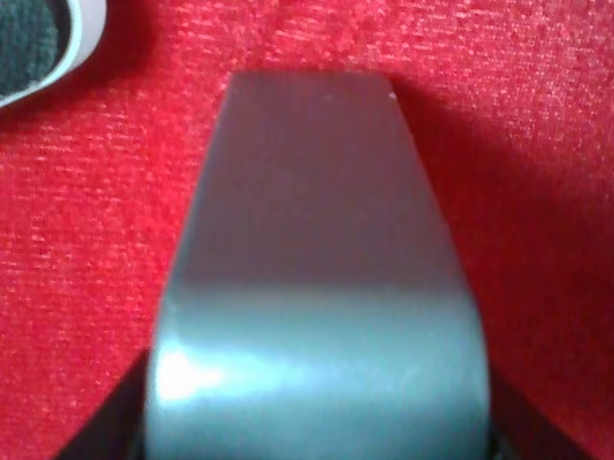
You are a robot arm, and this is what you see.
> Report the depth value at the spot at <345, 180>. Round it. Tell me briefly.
The depth of the spot at <345, 180> is 0.11 meters.
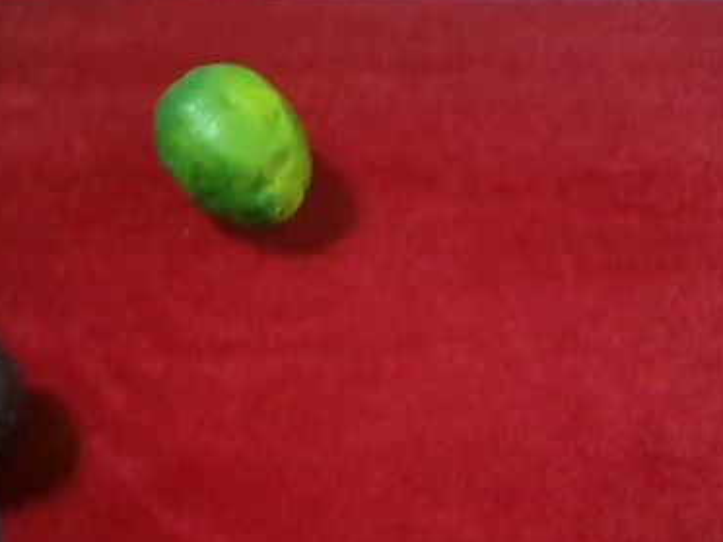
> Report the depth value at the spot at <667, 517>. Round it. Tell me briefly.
The depth of the spot at <667, 517> is 0.46 meters.
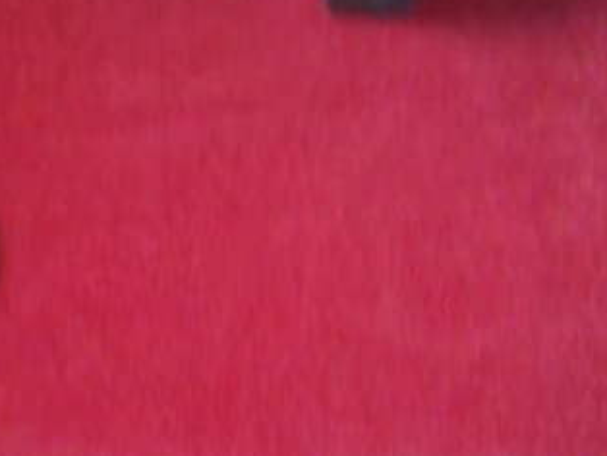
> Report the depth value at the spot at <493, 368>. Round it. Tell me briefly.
The depth of the spot at <493, 368> is 0.43 meters.
